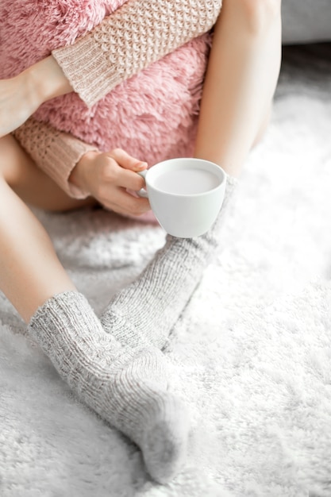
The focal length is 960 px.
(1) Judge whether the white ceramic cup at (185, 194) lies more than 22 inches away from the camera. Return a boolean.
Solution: True
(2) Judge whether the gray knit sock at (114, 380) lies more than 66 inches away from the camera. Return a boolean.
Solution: False
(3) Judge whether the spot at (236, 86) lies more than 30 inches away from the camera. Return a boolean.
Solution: True
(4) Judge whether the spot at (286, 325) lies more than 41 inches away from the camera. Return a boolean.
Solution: True
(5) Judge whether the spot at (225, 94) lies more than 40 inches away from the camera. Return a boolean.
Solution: True
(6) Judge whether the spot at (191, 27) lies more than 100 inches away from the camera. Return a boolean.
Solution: False
